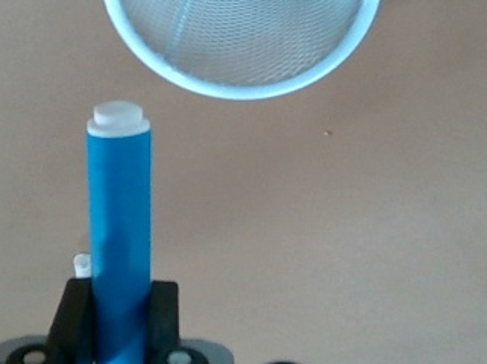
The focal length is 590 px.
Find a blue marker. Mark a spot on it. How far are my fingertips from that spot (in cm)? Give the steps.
Where the fingertips would meet: at (125, 316), depth ≈ 16.4 cm
Blue marker: at (119, 131), depth ≈ 13.8 cm
Forward = object depth - fingertip depth = 13.8 - 16.4 = -2.6 cm
Right of the fingertips ≈ 0.0 cm
Down from the fingertips ≈ -5.3 cm
Distance = √(forward² + right² + down²) = √((-2.6)² + 0.0² + (-5.3)²) = 5.9 cm
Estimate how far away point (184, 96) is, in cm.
34.3
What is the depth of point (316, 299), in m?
0.44
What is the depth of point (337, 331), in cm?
45.8
